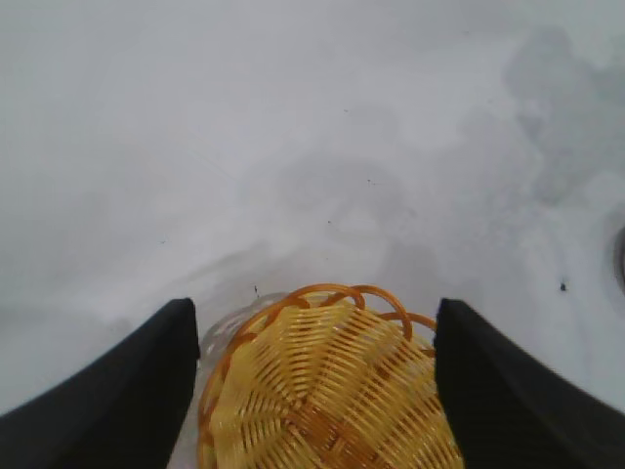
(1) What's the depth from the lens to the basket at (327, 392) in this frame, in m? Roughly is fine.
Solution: 0.23m.
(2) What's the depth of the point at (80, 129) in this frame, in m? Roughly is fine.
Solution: 0.26m.
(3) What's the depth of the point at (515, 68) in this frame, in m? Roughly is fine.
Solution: 0.38m.
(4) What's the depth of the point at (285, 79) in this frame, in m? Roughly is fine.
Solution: 0.31m.
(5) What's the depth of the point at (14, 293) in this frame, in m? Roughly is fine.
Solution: 0.23m.
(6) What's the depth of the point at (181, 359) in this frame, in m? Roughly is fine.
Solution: 0.11m.
